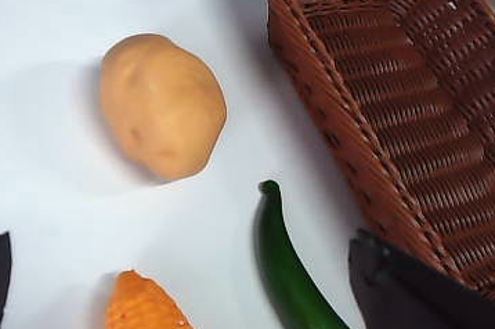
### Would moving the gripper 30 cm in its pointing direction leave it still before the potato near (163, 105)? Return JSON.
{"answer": false}

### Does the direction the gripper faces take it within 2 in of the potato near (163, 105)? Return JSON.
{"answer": true}

